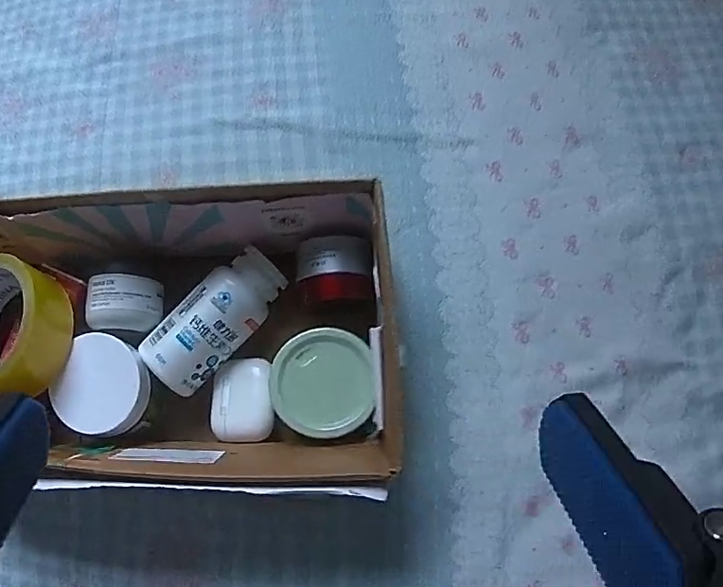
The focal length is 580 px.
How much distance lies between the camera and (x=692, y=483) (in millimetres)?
344

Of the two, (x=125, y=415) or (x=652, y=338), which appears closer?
(x=125, y=415)

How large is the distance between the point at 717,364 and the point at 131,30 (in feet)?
1.846

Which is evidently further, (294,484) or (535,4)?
(535,4)

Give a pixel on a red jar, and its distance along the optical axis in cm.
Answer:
[334,271], 35.2 cm

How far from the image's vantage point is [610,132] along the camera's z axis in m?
0.416

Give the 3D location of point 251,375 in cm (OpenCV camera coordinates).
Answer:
(-7.0, 5.3, 36.5)

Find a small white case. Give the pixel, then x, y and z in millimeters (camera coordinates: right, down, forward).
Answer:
(239, 399), at (-75, 67, 356)

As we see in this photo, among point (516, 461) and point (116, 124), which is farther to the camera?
point (116, 124)

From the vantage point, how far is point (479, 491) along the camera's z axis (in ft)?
1.178

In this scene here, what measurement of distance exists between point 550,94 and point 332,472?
328 mm

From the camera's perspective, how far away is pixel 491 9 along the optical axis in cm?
44.6

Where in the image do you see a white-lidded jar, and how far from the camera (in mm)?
(97, 382), 335 mm

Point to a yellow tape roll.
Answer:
(5, 323)

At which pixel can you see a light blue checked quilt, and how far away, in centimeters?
(573,60), 43.2 centimeters

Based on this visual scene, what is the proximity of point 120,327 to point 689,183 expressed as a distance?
43.2 centimetres

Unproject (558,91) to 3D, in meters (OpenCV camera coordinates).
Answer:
(0.161, -0.156, 0.426)

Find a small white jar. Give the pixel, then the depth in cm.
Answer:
(123, 297), 35.1 cm

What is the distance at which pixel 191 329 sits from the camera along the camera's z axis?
1.145 ft

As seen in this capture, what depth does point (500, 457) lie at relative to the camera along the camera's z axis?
0.364m

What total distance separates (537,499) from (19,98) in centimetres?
54.4

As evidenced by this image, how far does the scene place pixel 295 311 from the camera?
39.1 cm

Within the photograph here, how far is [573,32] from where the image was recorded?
438 millimetres
